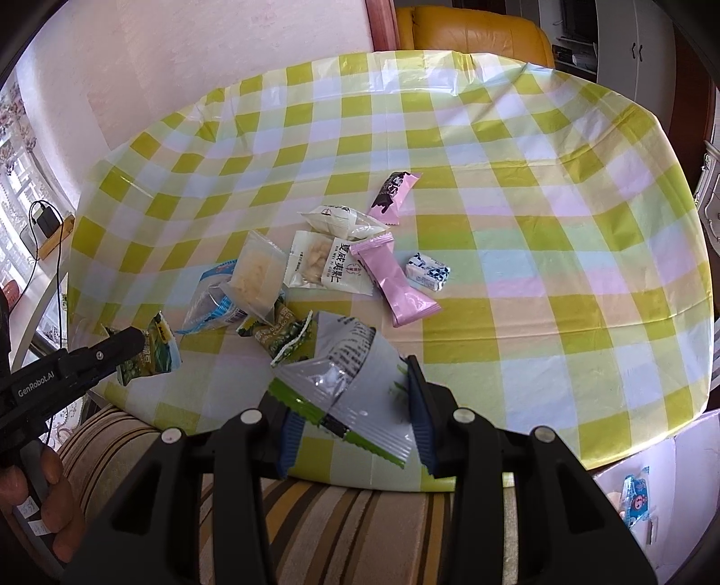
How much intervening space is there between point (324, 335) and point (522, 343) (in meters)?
0.155

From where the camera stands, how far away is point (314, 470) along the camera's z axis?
153mm

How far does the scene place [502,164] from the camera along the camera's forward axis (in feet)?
1.027

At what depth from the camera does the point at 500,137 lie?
335 millimetres

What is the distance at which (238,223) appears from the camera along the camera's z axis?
1.113 ft

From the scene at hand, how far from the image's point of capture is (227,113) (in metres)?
0.458

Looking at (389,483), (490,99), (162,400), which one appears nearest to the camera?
(389,483)

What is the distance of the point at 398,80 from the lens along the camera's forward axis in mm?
410

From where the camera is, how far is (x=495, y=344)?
7.27 inches

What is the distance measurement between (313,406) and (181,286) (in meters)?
0.288

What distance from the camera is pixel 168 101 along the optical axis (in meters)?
0.581

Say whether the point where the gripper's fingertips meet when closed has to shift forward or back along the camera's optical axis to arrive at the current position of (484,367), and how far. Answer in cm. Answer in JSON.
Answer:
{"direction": "forward", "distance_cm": 4.7}

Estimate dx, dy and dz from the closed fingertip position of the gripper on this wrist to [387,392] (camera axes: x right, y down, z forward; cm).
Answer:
(0.9, -0.1, -3.1)

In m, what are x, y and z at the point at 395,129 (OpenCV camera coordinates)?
(0.062, -0.282, 0.404)

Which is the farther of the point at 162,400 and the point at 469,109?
the point at 469,109

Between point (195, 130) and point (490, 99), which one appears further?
point (195, 130)

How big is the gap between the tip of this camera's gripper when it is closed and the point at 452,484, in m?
0.096

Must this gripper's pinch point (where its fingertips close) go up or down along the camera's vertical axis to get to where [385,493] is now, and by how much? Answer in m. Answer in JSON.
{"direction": "down", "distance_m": 0.084}

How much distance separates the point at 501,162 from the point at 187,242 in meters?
0.458

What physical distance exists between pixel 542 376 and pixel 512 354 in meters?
0.029

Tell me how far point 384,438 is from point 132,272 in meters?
0.439

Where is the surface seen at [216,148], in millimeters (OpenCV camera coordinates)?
(-296, -309, 462)

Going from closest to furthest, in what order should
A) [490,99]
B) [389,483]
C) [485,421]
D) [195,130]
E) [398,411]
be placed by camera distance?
1. [485,421]
2. [398,411]
3. [389,483]
4. [490,99]
5. [195,130]

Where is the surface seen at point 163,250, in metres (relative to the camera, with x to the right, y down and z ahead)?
(-0.299, -0.071, 0.344)

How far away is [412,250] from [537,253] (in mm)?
126

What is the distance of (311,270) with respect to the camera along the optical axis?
0.774 feet

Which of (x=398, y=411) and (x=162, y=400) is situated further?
(x=162, y=400)
